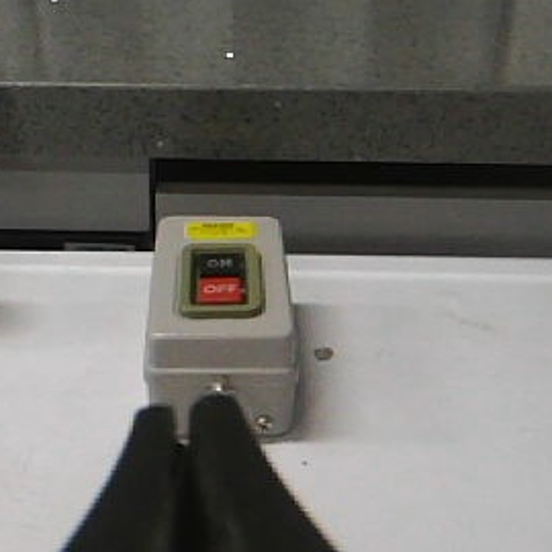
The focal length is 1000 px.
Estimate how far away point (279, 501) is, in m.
0.089
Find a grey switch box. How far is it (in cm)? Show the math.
Position in the image: (221, 330)
Edge pixels: (148, 327), (295, 327)
Size in the image = 295 - 148 = 147 px
Actual size ≈ 5.6 cm
Distance from the camera = focal length * actual size / size in the image = 1000 * 5.6 / 147 = 38.1 cm
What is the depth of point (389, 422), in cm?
40.7
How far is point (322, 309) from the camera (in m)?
0.484
